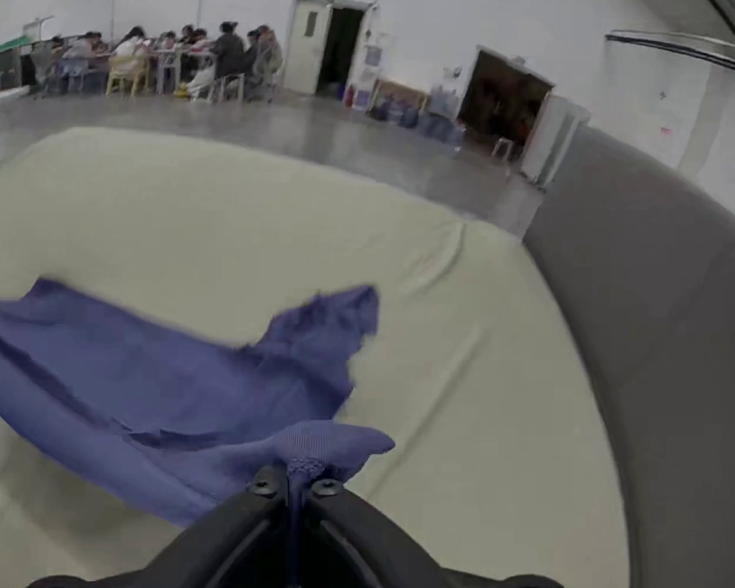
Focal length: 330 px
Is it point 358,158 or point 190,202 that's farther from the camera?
point 358,158
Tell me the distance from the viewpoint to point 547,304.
33.9 inches
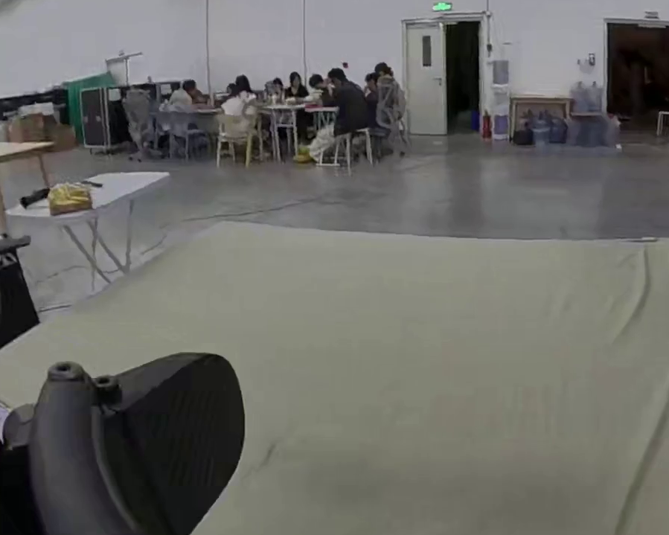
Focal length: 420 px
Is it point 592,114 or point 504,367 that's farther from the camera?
point 592,114
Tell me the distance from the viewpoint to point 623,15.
177.6 inches
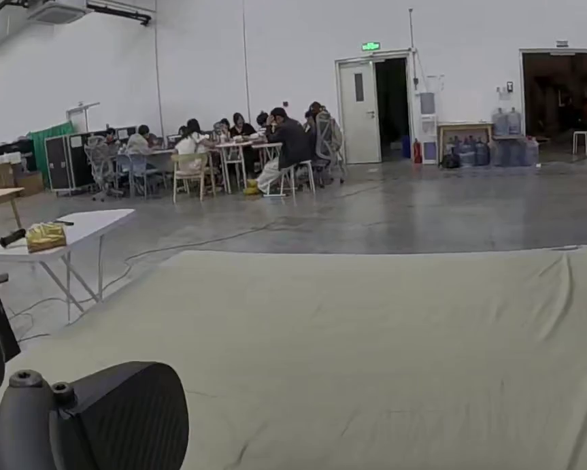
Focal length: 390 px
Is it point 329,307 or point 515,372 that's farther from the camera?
point 329,307
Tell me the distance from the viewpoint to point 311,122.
210.6 inches
